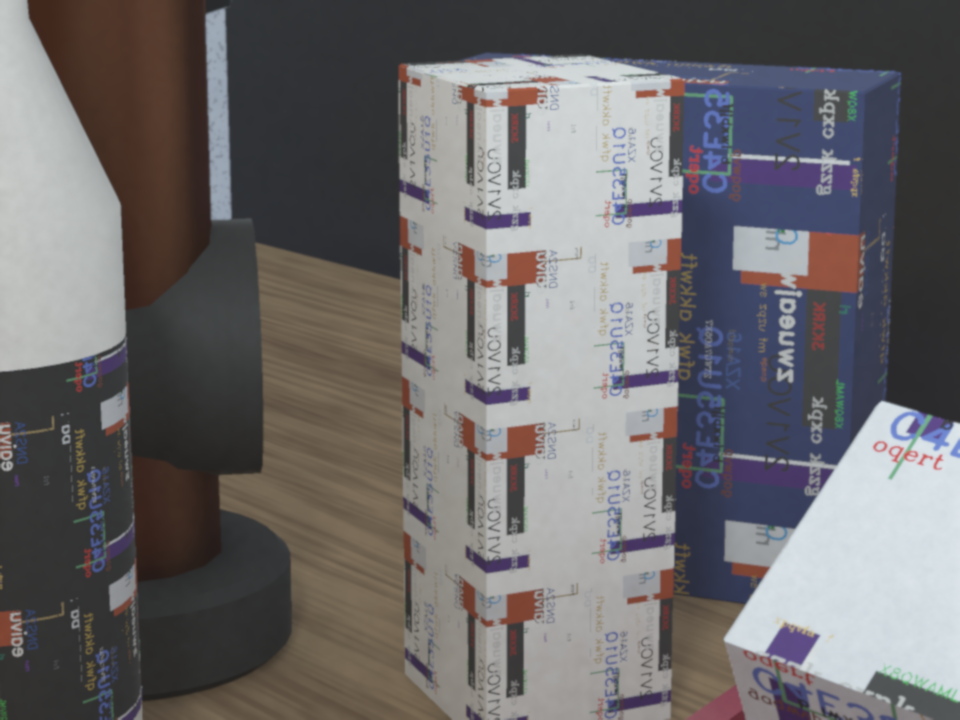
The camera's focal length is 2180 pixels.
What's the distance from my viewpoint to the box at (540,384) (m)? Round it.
I'd estimate 0.67 m.

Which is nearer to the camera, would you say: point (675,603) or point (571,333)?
Point (571,333), by the look of it.

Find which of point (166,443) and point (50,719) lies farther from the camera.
It's point (166,443).

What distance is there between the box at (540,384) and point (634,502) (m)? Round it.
Best guess: 0.05 m.

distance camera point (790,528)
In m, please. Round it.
It's roughly 0.81 m from the lens.

